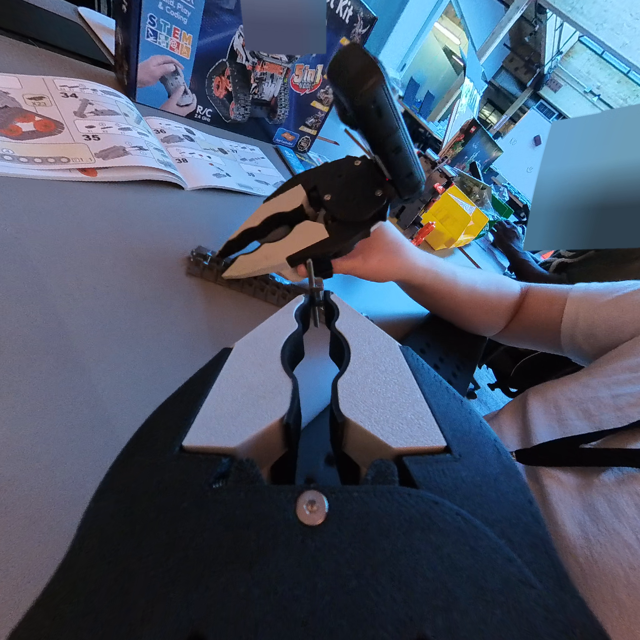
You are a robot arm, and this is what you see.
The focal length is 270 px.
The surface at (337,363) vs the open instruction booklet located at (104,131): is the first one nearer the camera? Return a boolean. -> True
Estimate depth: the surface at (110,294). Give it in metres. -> Its depth is about 0.19 metres.
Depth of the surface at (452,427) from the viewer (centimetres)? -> Depth: 7 centimetres.
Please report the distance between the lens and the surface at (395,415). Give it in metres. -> Roughly 0.07 metres from the viewpoint.
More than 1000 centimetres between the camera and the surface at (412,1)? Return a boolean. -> False
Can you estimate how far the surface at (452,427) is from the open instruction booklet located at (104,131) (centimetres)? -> It's about 36 centimetres.
